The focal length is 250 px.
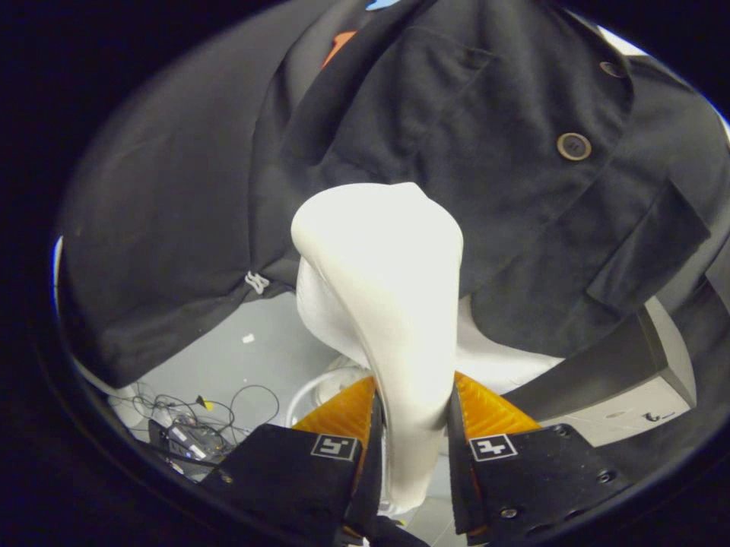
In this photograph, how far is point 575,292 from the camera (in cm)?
14.2

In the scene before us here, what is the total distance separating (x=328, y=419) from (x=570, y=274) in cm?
19.6

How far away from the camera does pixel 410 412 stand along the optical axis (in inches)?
3.78

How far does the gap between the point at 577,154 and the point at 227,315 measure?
133.3cm

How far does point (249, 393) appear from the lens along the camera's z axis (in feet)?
2.668

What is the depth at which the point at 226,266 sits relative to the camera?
1.038 metres

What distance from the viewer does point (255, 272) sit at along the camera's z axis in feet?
3.922

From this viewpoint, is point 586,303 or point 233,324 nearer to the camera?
point 586,303

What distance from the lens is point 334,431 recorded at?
76 millimetres

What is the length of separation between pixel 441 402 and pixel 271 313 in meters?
1.245

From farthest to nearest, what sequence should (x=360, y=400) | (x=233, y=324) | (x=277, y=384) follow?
(x=233, y=324) → (x=277, y=384) → (x=360, y=400)

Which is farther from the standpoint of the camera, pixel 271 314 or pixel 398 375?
pixel 271 314

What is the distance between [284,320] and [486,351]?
1149 millimetres

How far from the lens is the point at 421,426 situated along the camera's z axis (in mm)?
92

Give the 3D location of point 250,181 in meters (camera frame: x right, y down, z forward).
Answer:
(-0.467, -0.399, 0.811)

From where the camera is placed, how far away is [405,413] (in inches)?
3.79

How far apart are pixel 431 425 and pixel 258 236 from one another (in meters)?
1.108

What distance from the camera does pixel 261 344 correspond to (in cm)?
104.1

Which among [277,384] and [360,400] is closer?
[360,400]

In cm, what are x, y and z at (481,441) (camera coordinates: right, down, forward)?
(3.5, 6.6, 5.6)

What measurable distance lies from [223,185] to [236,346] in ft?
2.523

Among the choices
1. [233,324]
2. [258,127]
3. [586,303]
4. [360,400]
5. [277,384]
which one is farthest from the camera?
[233,324]

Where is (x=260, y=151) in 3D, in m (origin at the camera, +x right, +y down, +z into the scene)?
(-0.414, -0.497, 0.725)
